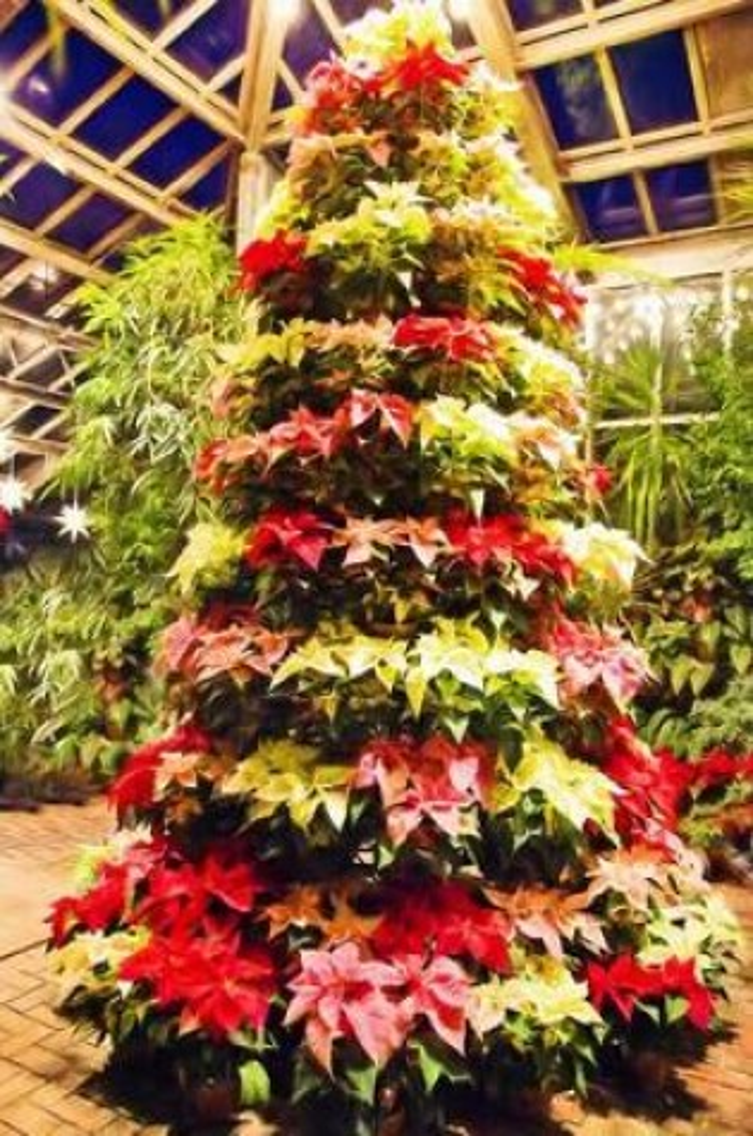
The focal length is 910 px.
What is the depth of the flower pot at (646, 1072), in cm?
210.5
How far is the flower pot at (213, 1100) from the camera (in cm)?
185.4
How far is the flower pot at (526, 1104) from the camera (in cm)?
198.7
